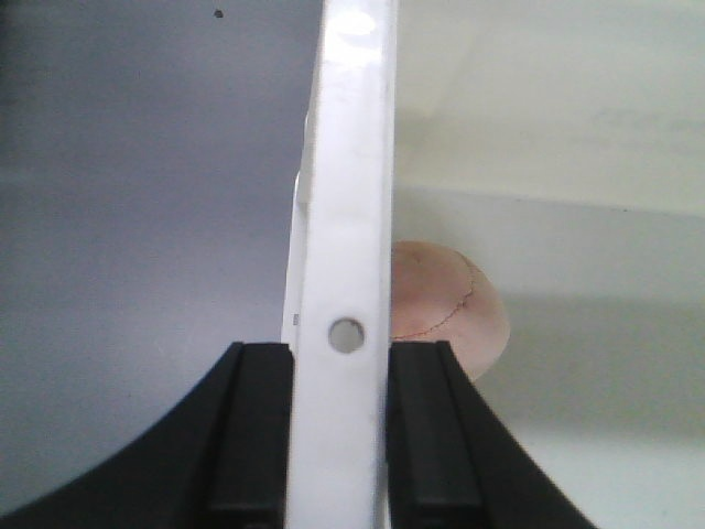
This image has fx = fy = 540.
> Compare the depth of the spot at column 614, row 499 and the spot at column 332, row 319. Which is farther?
spot at column 614, row 499
> In terms of depth, which comes first from the camera: the spot at column 692, row 443 or the spot at column 212, row 431?
spot at column 212, row 431
> Could you estimate how far the spot at column 660, row 347 is from the camera? In m, please.
0.494
> Could you estimate how far the spot at column 161, row 503 is from the camera? In m, please.
0.064
> What's the camera's distance to the spot at column 410, row 222? In m, please.
0.516
